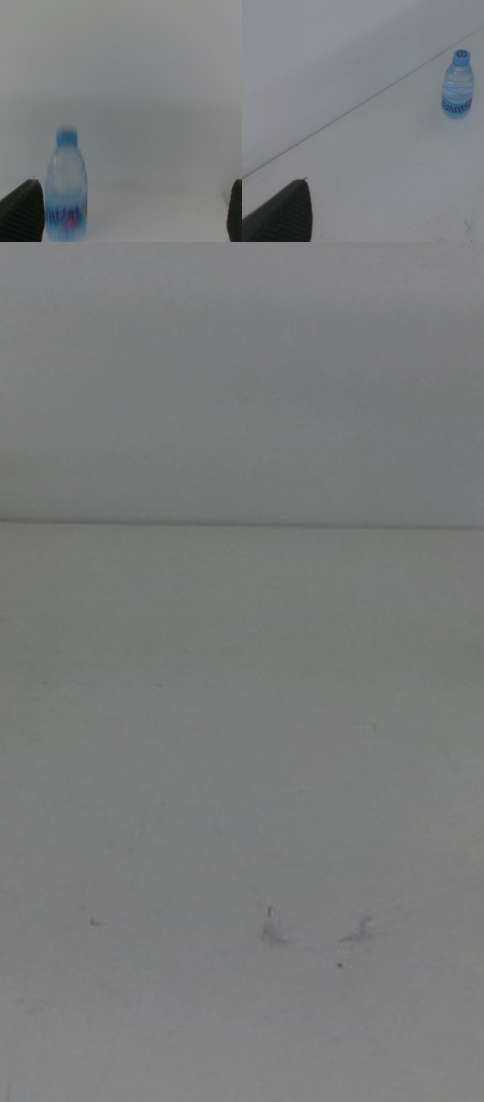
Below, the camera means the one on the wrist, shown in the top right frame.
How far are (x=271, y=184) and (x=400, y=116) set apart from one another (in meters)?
0.316

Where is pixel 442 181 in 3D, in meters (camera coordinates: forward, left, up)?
(0.592, -0.157, -0.121)

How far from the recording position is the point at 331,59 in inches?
24.49

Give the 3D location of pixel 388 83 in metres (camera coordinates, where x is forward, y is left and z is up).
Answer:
(0.771, -0.066, 0.097)

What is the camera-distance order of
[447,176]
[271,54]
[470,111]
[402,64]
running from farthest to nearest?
[402,64], [470,111], [447,176], [271,54]

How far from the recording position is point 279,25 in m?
0.513

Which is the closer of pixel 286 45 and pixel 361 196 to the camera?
pixel 286 45

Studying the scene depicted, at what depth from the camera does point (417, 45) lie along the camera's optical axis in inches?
29.42

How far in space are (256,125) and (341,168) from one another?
0.187 m

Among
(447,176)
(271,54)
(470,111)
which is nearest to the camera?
(271,54)

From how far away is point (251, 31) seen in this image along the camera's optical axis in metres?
0.492

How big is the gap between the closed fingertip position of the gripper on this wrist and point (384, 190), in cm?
49.7

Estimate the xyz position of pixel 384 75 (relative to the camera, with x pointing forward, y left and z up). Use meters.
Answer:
(0.745, -0.052, 0.111)

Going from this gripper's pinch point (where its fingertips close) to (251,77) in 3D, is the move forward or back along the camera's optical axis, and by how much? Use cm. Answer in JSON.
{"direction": "forward", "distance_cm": 42.4}

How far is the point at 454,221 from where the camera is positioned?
53.8 cm

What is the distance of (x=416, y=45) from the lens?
0.744 m

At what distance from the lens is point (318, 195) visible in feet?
2.032

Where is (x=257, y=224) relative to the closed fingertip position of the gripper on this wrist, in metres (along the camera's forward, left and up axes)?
(-0.032, 0.045, 0.003)

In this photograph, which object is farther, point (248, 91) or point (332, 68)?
point (332, 68)

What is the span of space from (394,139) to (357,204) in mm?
167

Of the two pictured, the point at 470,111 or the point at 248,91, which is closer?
the point at 248,91

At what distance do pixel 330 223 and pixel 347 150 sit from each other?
164 mm

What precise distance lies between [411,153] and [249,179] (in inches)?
13.64

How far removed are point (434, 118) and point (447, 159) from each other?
112 millimetres

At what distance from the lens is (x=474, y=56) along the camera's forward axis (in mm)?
788

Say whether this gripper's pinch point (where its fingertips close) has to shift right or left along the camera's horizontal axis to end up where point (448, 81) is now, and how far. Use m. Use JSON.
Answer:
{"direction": "right", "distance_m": 0.154}

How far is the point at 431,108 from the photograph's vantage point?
710 mm
